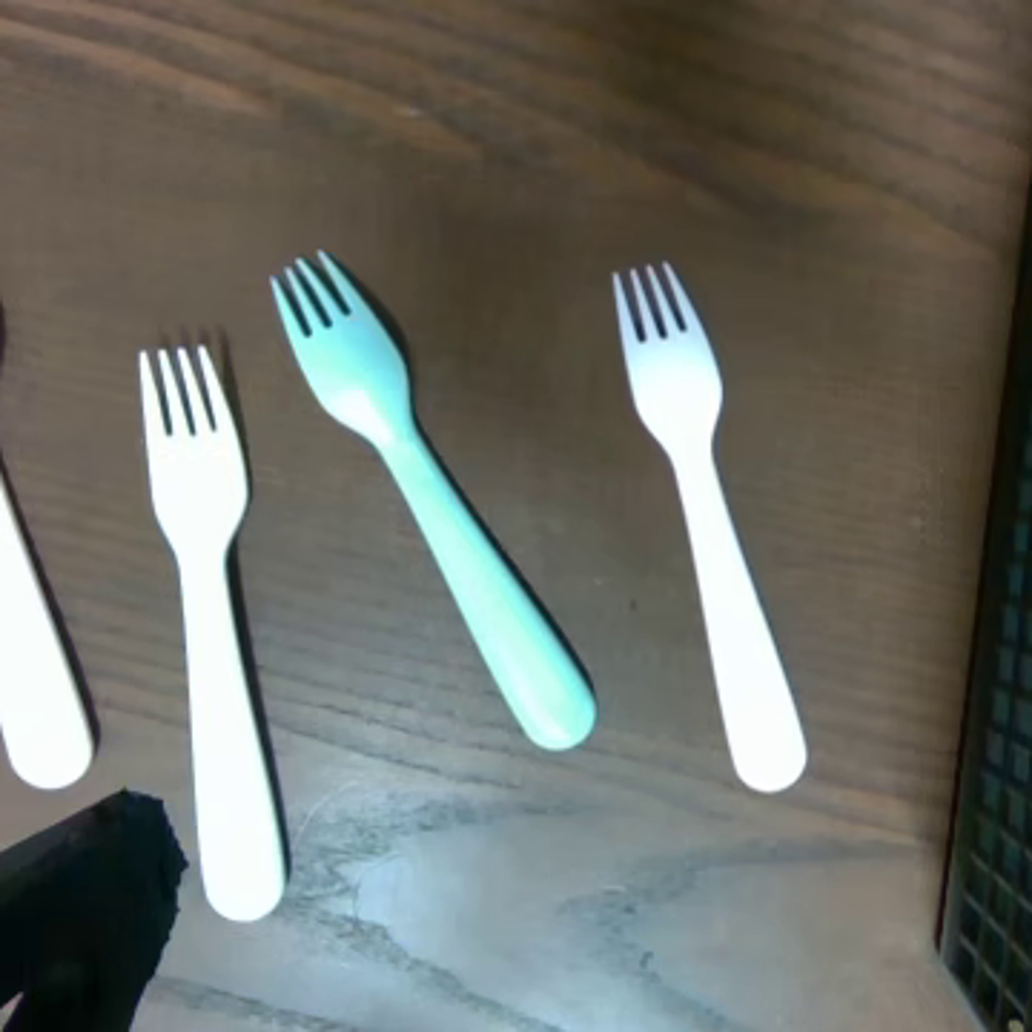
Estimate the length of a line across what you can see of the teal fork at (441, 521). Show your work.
Real span ≈ 15.9 cm
Opposite edges: (296, 265), (569, 747)
Apparent span = sqrt((569 - 296)^2 + (747 - 265)^2) = 554 px
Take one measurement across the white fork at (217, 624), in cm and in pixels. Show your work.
Real span ≈ 16.4 cm
Opposite edges: (181, 348), (256, 919)
Apparent span = sqrt((256 - 181)^2 + (919 - 348)^2) = 576 px
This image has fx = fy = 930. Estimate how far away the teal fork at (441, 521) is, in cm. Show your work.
Distance = focal length * real span / apparent span = 930 * 15.9 / 554 = 26.7 cm
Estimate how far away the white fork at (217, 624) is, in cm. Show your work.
Distance = focal length * real span / apparent span = 930 * 16.4 / 576 = 26.5 cm
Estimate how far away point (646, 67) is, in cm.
27.5
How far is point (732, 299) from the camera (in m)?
0.278
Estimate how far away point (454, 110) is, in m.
0.271
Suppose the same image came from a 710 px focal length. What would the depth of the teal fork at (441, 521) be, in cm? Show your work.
Distance = focal length * real span / apparent span = 710 * 15.9 / 554 = 20.4 cm
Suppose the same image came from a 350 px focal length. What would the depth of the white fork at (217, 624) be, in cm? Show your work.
Distance = focal length * real span / apparent span = 350 * 16.4 / 576 = 10.0 cm
